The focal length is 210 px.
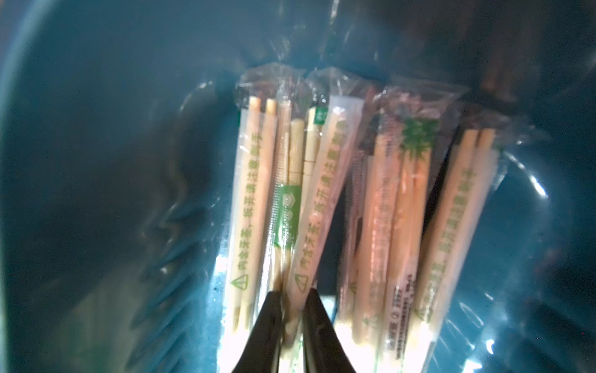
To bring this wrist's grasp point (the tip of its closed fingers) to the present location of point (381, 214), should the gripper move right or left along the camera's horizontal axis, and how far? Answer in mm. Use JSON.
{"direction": "right", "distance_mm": 35}

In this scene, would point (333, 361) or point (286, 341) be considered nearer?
point (333, 361)

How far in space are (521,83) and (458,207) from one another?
0.043 meters

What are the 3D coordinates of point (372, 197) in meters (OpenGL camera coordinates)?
(0.032, -0.006, -0.083)

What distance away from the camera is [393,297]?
0.277ft

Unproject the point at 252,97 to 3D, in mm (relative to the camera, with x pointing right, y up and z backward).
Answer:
(-15, 29, -78)

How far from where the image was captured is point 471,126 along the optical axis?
79 millimetres

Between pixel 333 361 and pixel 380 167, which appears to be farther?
pixel 380 167

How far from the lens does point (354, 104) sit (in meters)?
0.076

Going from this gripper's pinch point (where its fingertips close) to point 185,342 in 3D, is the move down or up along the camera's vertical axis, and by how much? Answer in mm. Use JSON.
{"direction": "down", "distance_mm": 25}

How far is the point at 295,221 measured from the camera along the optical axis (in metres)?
0.090

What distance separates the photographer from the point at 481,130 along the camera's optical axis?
0.255 feet

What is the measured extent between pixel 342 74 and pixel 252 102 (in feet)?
0.114

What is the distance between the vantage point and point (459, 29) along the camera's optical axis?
0.221 feet

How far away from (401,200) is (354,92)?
43 mm

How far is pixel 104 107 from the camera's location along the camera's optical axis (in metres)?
0.053

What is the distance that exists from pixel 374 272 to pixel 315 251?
0.082 feet

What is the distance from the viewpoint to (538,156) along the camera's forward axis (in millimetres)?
74

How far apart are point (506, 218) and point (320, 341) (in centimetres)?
8.6

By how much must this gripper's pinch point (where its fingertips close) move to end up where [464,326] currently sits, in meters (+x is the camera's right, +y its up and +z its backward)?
(0.080, -0.012, -0.001)

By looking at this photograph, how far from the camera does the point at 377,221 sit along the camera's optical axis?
0.083 meters

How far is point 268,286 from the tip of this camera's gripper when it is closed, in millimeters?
13

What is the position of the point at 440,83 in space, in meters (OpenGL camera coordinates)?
(0.056, 0.034, -0.078)

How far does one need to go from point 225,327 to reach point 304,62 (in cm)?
11.1
